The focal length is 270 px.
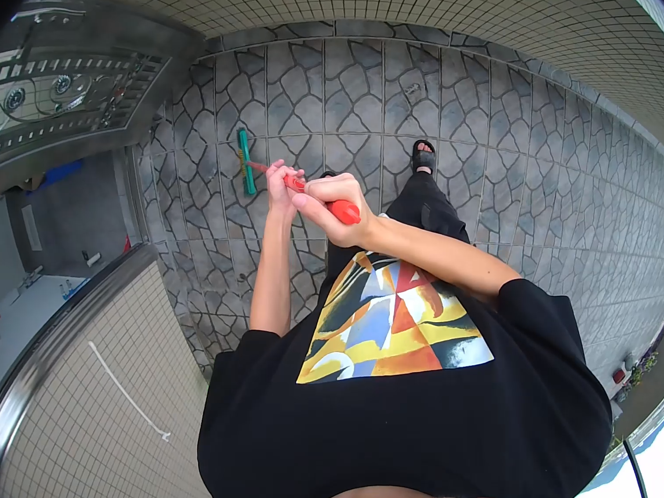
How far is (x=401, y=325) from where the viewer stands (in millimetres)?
277

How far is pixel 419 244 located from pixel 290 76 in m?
1.259

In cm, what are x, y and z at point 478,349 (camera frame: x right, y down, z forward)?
(13.7, 9.3, 21.4)

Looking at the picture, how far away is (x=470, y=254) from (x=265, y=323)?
0.348 metres

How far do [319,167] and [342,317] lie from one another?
46.49 inches

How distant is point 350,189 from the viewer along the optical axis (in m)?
0.300

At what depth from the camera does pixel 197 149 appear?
4.354 ft

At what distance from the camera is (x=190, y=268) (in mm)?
1669

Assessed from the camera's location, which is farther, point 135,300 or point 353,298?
point 135,300

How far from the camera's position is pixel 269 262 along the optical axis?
0.487 m

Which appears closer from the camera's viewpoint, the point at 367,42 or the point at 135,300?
the point at 367,42

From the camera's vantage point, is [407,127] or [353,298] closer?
[353,298]

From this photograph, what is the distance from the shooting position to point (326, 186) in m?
0.299

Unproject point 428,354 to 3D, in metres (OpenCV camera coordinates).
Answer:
(0.089, 0.097, 0.225)

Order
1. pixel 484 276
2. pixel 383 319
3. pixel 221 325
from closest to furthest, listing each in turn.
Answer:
pixel 383 319 < pixel 484 276 < pixel 221 325

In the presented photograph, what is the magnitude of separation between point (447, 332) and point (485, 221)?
4.781ft

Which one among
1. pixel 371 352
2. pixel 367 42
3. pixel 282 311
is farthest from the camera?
pixel 367 42

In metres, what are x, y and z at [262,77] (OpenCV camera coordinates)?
(-0.364, -0.898, 1.170)

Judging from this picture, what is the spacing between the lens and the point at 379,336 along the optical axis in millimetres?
265

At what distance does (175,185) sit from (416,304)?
1.608 m

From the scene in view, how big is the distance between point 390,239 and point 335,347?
0.151 metres

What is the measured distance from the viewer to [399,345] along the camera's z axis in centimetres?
24.6

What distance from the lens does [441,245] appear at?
339 millimetres
